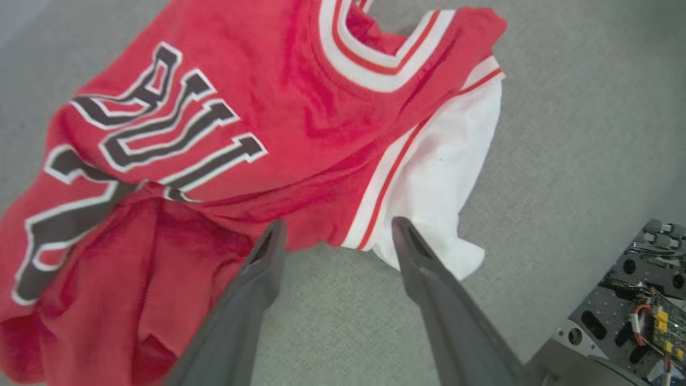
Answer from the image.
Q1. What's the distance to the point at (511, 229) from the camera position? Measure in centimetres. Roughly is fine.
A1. 20 centimetres

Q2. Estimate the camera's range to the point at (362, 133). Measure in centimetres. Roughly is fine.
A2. 17 centimetres

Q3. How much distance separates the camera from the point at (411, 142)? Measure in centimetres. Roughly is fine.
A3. 18 centimetres

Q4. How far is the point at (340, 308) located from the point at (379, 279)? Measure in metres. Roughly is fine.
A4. 0.03 metres

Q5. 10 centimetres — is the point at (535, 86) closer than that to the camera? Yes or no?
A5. no

